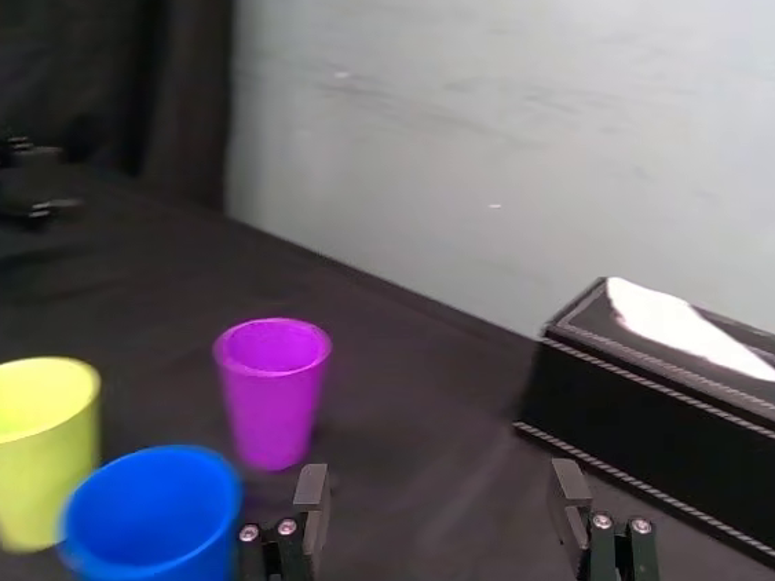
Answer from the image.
Question: How much distance separates the camera from the yellow-green cup at (25, 445)?
Answer: The estimated depth of the yellow-green cup at (25, 445) from the camera is 23.6 cm.

Question: From end to end, how long is the purple cup at (273, 390)?
Answer: Taking its longest dimension, the purple cup at (273, 390) measures about 9.6 cm.

Question: Quick one: is the purple cup at (273, 390) under 15 cm wide?
Answer: Yes

Question: closer to camera: the blue cup at (152, 533) or the purple cup at (273, 390)?
Answer: Of the blue cup at (152, 533) and the purple cup at (273, 390), the lower depth value goes to the blue cup.

